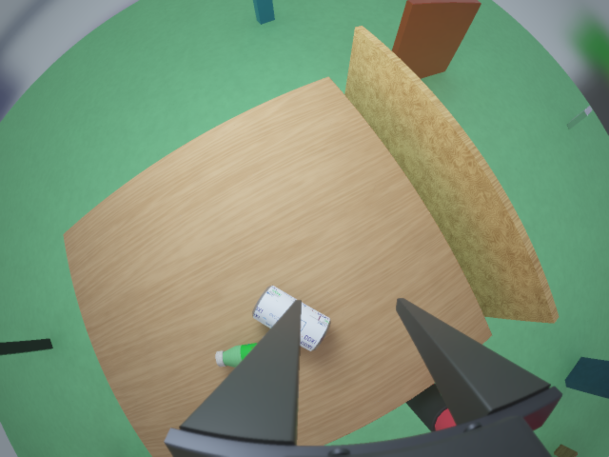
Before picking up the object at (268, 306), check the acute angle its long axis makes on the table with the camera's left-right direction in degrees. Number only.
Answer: 30
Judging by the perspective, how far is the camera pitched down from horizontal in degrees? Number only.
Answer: 77
